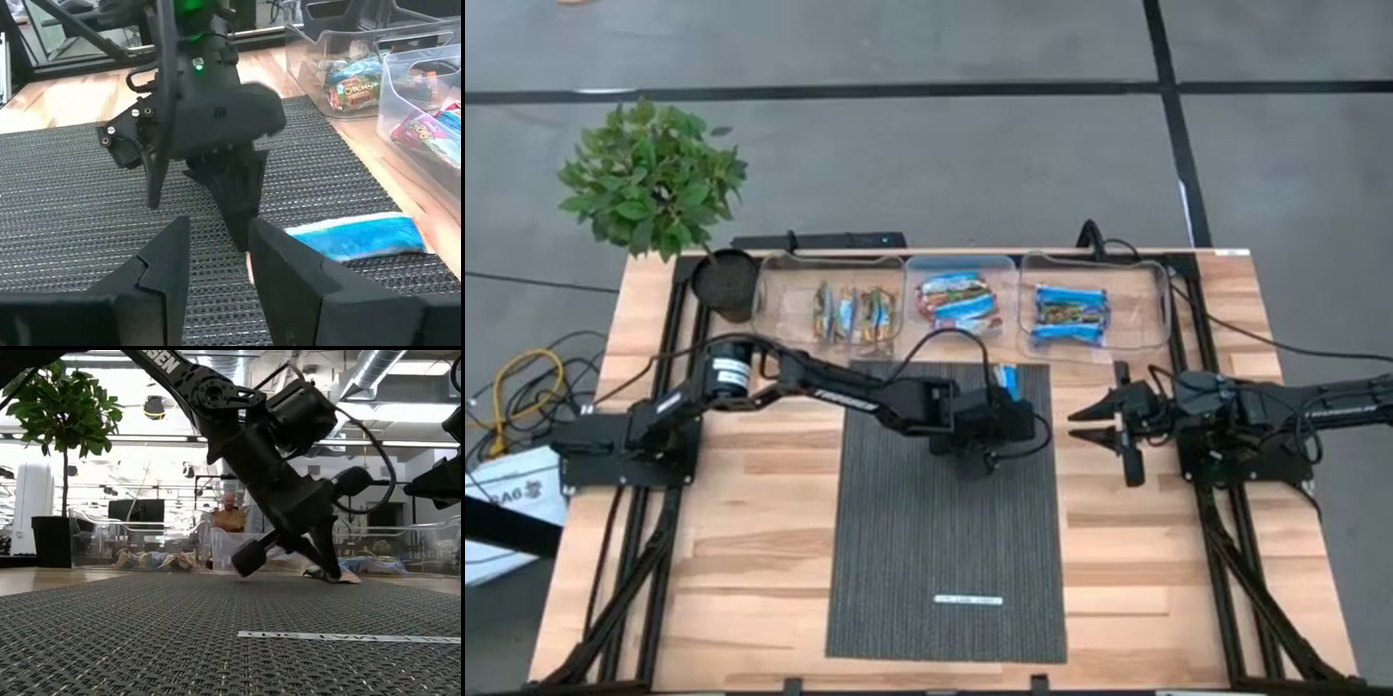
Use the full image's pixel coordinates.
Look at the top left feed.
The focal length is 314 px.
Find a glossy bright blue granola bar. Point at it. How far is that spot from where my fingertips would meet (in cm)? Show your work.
Where the fingertips would meet: at (222, 228), depth ≈ 10.9 cm
Glossy bright blue granola bar: at (354, 237), depth ≈ 21.8 cm
Ahead = object depth − fingertip depth = 21.8 − 10.9 = 10.9 cm
Right of the fingertips ≈ 10.3 cm
Down from the fingertips ≈ 2.5 cm
Total distance = √(ahead² + right² + down²) = √(10.9² + 10.3² + 2.5²) = 15.2 cm
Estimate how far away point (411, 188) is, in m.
0.283
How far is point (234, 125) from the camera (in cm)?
16.0
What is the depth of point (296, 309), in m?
0.070
